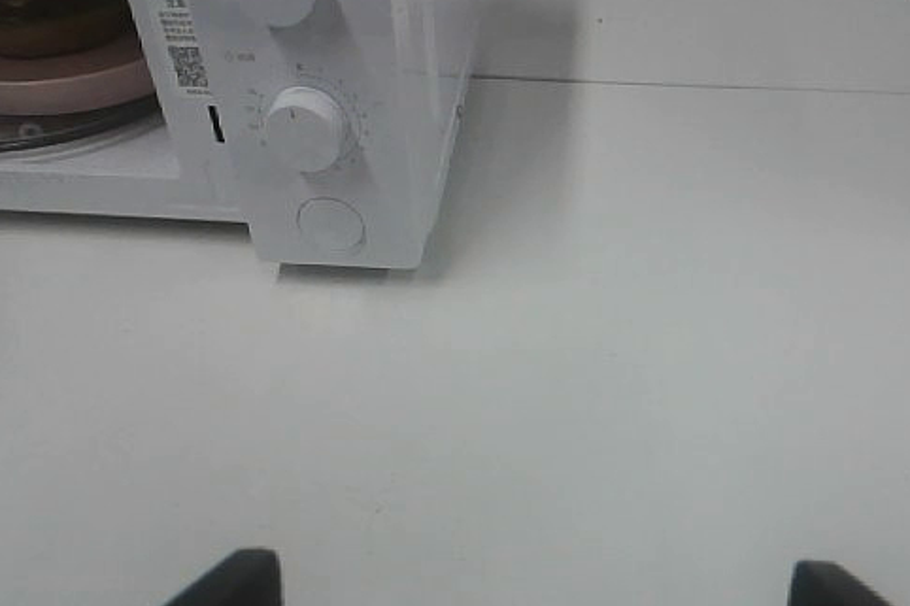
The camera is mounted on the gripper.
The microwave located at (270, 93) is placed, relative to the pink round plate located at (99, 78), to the right in this shot.
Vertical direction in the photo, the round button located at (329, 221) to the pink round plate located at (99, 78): up.
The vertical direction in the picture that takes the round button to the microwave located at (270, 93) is up.
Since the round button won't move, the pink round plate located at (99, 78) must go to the right in the image to meet it.
